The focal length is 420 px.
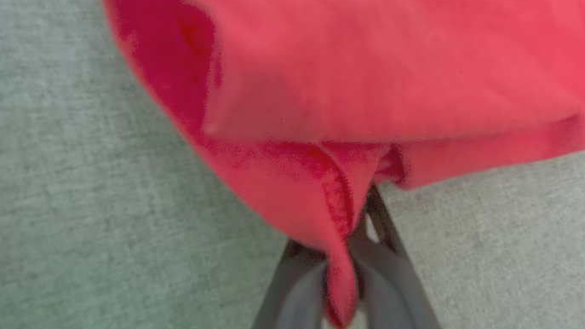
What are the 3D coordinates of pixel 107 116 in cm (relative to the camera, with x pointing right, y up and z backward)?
(-4.1, 1.1, -9.6)

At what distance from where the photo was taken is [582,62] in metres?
0.16

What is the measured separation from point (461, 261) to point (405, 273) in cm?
7.1

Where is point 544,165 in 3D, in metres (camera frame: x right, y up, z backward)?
(0.100, -0.001, -0.159)

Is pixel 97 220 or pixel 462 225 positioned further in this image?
pixel 462 225

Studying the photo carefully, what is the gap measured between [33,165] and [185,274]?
0.124ft

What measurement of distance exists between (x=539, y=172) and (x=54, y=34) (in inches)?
6.47

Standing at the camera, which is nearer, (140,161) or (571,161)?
(140,161)

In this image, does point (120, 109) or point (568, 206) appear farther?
point (568, 206)

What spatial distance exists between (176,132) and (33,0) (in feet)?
0.14

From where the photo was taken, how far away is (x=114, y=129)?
96mm

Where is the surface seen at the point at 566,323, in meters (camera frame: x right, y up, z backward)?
(0.102, -0.060, -0.152)

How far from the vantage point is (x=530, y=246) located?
0.489 feet

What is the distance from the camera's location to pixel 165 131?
10.0 cm

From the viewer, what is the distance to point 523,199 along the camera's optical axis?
5.93 inches

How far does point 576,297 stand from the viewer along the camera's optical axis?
15.7 centimetres

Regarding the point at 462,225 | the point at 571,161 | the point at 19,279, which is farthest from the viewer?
the point at 571,161

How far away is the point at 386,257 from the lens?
0.07m

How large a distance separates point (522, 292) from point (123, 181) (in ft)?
0.43

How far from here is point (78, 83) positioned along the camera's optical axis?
95mm

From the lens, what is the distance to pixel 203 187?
102 millimetres

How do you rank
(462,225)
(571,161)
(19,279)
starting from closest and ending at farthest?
(19,279), (462,225), (571,161)
